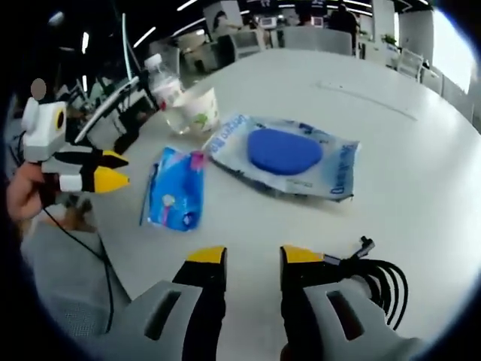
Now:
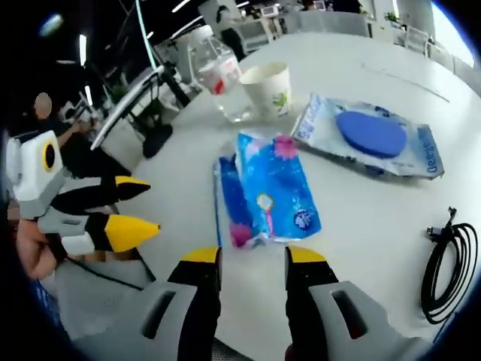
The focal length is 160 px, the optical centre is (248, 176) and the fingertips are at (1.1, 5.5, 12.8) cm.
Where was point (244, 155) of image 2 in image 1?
[165, 164]
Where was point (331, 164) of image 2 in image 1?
[230, 177]
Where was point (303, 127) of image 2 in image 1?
[213, 143]
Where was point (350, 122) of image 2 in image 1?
[259, 140]
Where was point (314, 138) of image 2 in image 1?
[220, 152]
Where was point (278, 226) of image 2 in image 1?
[170, 219]
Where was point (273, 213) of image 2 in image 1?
[171, 209]
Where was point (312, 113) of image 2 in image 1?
[227, 131]
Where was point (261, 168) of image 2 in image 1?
[175, 175]
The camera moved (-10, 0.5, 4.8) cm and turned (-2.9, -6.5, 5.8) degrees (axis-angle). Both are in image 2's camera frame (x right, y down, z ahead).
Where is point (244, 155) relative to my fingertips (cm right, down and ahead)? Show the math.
Same point in image 1: (165, 164)
Lens distortion: too large to triangulate
Depth ≈ 18.2 cm
Right of the camera = (x − centre x) × depth ÷ focal length = (244 − 248) × 18.2 ÷ 160 = -0.5 cm
Down from the camera = (y − centre y) × depth ÷ focal length = (155 − 176) × 18.2 ÷ 160 = -2.4 cm
From the fingertips = (right, down, depth) − fingertips = (-0.5, -2.4, 18.2) − (1.1, 5.5, 12.8) = (-1.6, -7.9, 5.4) cm
Would closing now pinch that exact spot? no
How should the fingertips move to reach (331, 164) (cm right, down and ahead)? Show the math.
Same point in image 1: (230, 177)
Lens distortion: too large to triangulate
Depth ≈ 16.7 cm
Right of the camera ≈ 9.6 cm
Down from the camera ≈ -1.4 cm
From the fingertips = (right, down, depth) − fingertips = (9.6, -1.4, 16.7) − (1.1, 5.5, 12.8) = (8.5, -6.9, 3.9) cm
Would closing now pinch that exact spot? no
